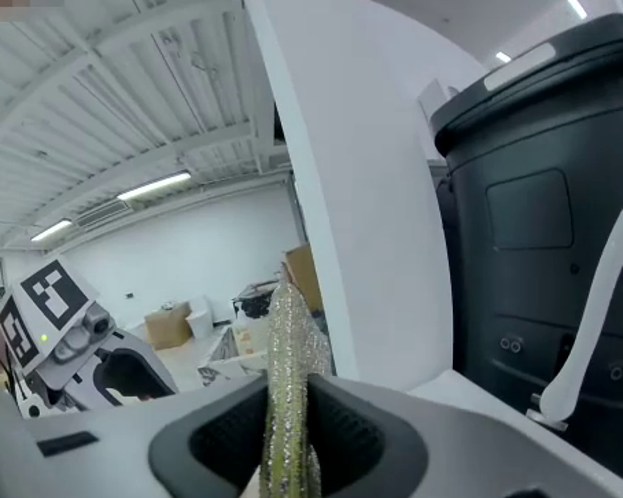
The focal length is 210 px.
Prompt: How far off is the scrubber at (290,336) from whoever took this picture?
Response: 0.3 ft

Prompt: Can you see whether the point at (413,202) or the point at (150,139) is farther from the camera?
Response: the point at (150,139)

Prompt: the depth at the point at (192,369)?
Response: 7.2 ft

